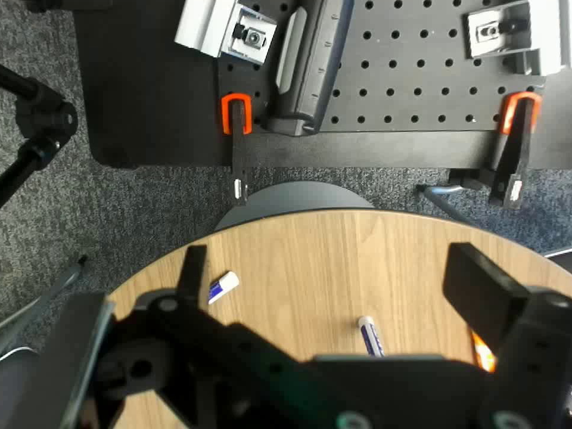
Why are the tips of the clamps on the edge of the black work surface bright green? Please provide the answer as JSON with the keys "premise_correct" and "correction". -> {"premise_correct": false, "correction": "The tips of the clamps are orange, not green."}
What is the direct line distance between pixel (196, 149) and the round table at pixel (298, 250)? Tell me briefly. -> Just about 0.177 meters.
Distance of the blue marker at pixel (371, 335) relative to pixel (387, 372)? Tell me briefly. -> 0.461 meters
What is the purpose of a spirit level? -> A spirit level is used to check whether a surface is horizontal or vertical.
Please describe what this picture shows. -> The picture shows a downward view past dark gripper parts of a round wooden table with markers on it, beside a black work surface with clamps attached, above a grey carpeted floor.
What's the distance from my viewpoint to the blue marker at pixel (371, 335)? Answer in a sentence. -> It's 0.536 meters away.
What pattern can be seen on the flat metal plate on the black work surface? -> The plate has a regular grid of small round holes.
